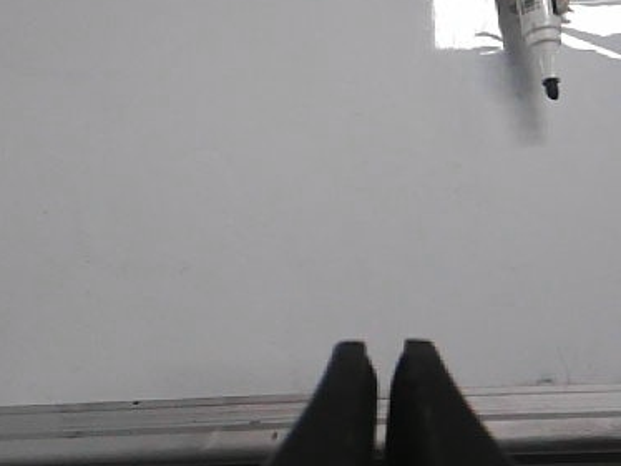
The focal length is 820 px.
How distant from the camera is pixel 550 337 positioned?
0.929ft

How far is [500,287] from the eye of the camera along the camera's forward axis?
28.9 centimetres

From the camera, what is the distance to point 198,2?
0.331 m

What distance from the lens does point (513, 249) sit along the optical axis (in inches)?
11.51

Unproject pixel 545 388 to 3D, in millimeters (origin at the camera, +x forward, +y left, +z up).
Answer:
(278, -80, -53)

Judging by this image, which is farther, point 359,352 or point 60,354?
point 60,354

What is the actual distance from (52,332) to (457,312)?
0.143m

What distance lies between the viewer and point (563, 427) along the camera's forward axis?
271 mm

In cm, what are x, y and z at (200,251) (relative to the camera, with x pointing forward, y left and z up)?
(30.5, 4.0, -0.6)

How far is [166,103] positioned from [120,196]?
0.040 metres

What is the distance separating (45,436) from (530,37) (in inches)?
8.60

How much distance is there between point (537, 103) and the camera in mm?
305

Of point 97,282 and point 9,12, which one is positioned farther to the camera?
point 9,12

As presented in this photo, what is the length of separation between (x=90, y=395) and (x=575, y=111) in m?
0.203

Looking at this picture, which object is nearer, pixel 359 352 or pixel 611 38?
pixel 359 352

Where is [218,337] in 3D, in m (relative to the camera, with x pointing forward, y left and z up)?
(0.297, 0.032, -0.036)

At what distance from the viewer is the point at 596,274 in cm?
28.7

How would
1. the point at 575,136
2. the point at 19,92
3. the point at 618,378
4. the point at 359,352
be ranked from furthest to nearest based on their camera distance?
the point at 19,92 → the point at 575,136 → the point at 618,378 → the point at 359,352

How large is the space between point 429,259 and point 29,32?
183mm

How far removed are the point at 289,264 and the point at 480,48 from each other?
0.368 feet

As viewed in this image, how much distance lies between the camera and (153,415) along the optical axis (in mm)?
291

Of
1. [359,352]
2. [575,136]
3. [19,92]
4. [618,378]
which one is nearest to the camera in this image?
[359,352]

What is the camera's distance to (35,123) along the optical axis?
1.064 ft
